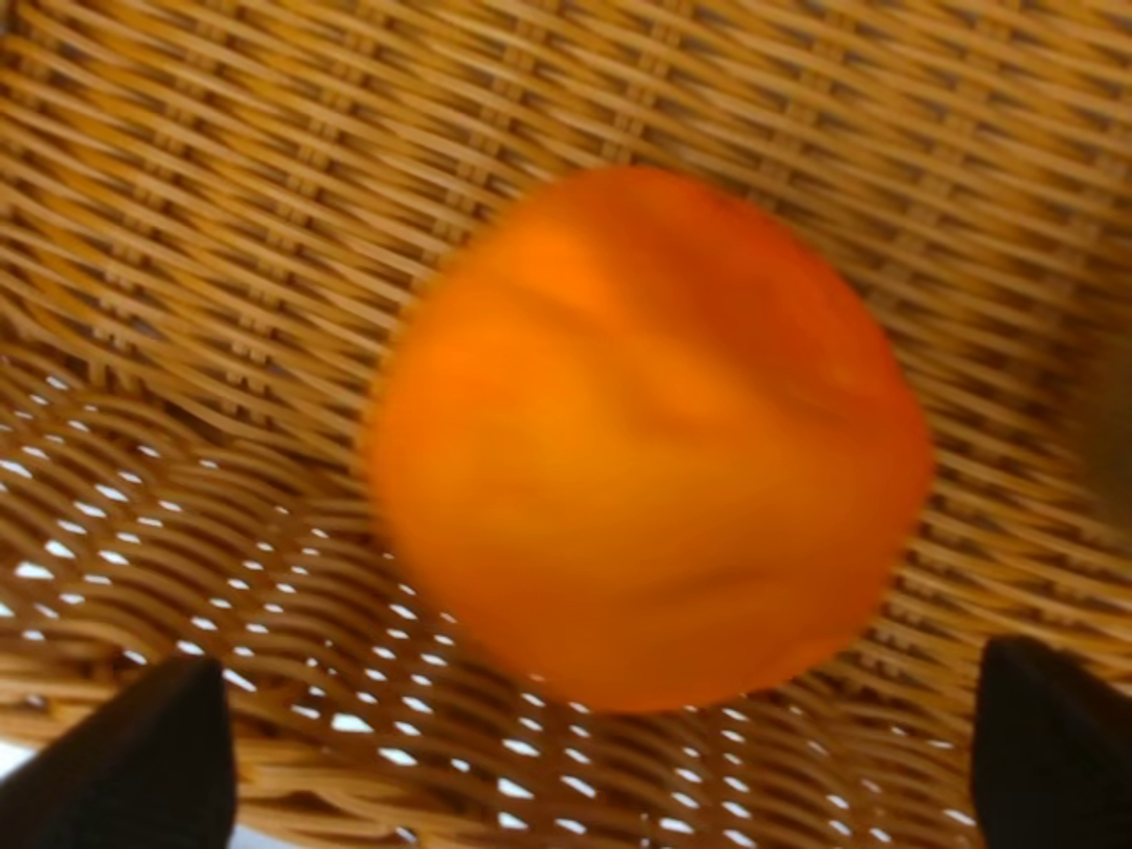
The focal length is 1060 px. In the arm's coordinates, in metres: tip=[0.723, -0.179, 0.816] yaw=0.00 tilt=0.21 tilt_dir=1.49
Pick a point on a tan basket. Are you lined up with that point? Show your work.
Tan basket: pixel (237, 177)
Spot straight below the gripper: (577, 510)
Error right in the picture ≈ -0.062 m
Error up in the picture ≈ 0.063 m
Picture right, in the arm's axes = (cos(yaw), sin(yaw)) = (cos(0.00), sin(0.00)) = (1.000, 0.000)
Picture up, in the arm's axes = (-sin(yaw), cos(yaw)) = (0.000, 1.000)
Move = error right * picture right + error up * picture up = -0.062 * (1.000, 0.000) + 0.063 * (0.000, 1.000) = (-0.062, 0.063) m
New position = tip + move = (0.723, -0.179) + (-0.062, 0.063) = (0.661, -0.116) m
Length of the move = sqrt((-0.062)^2 + 0.063^2) = 0.088 m
Lined up (within 0.02 m)? 0.088 >= 0.02, so no
